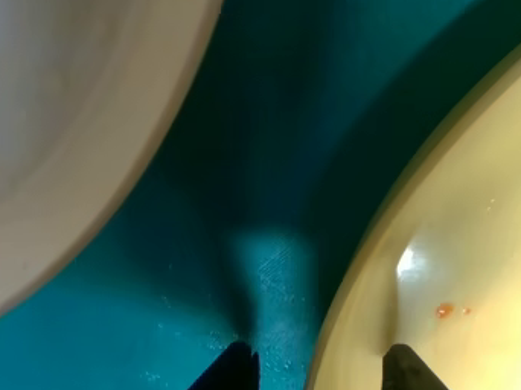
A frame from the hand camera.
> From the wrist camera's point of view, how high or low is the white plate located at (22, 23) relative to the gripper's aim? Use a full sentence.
Seen from the wrist camera, the white plate located at (22, 23) sits off the gripper axis vertically, at 6.3 centimeters up.
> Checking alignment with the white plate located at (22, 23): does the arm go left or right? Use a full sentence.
Aligning the TCP with the white plate located at (22, 23) requires a shift to the left.
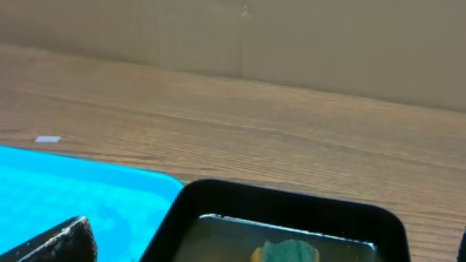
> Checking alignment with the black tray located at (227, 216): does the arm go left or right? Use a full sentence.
Aligning the TCP with the black tray requires a shift to the left.
